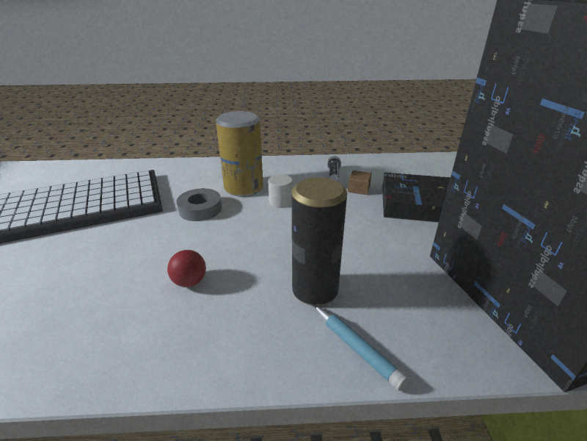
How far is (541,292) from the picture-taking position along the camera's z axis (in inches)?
12.86

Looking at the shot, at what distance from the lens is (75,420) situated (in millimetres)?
308

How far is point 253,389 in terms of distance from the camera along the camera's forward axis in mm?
325

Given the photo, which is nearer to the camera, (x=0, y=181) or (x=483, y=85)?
(x=483, y=85)

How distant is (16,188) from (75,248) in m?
0.244

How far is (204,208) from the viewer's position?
53.9 centimetres

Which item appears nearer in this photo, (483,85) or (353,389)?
(353,389)

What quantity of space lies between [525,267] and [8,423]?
18.31 inches

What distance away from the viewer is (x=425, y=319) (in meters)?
0.391

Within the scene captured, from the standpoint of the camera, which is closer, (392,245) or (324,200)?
(324,200)

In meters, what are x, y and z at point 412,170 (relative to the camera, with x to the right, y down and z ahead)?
(0.218, -0.091, 0.682)

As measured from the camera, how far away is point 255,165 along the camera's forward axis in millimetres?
582

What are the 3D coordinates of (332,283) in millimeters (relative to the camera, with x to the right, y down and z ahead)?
(41, 66, 391)

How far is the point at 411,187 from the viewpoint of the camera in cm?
57.3

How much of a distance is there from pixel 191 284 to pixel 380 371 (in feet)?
0.719

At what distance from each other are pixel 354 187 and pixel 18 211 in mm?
505

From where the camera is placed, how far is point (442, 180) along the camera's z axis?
591 millimetres
